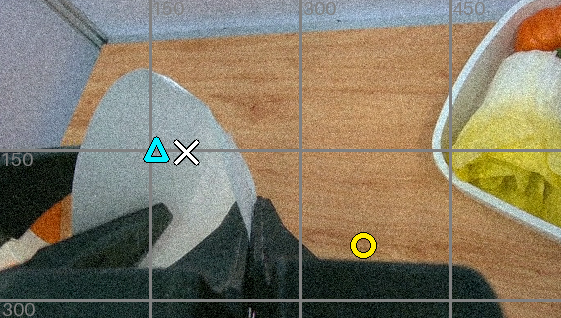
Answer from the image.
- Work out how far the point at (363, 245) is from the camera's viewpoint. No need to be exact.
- approx. 45cm
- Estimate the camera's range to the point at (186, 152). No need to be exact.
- approx. 14cm
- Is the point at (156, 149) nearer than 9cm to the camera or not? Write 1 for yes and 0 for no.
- 0
